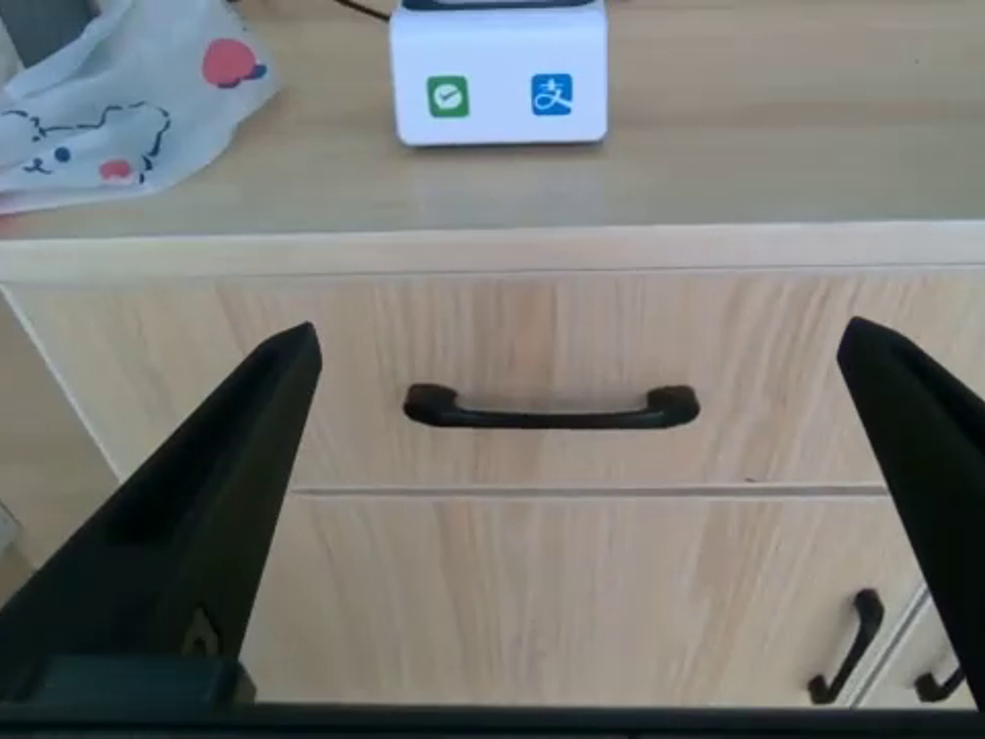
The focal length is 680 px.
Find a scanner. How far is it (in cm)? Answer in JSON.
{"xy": [499, 93], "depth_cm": 29.7}
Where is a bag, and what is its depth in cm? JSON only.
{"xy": [87, 113], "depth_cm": 27.2}
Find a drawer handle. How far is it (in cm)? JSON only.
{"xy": [553, 421], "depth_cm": 30.0}
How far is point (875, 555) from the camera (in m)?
0.407
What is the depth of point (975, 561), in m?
0.085
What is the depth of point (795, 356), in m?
0.302
